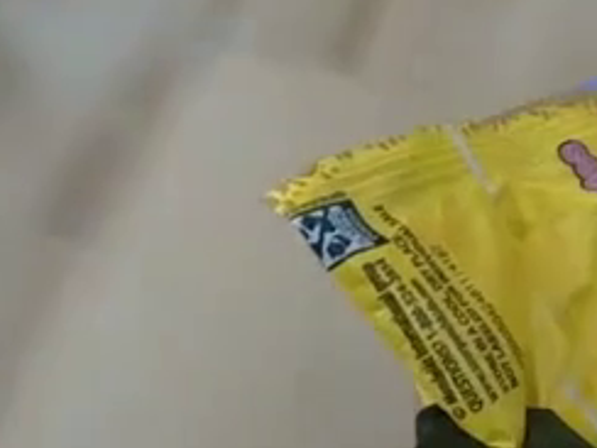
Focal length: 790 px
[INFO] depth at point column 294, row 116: 21.1 cm
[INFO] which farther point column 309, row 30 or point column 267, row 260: point column 309, row 30
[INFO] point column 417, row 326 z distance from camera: 10.8 cm
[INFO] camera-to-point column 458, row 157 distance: 12.6 cm
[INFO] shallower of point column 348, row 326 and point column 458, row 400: point column 458, row 400
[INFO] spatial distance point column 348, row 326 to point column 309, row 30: 9.2 cm
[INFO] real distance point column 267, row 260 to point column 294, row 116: 4.3 cm
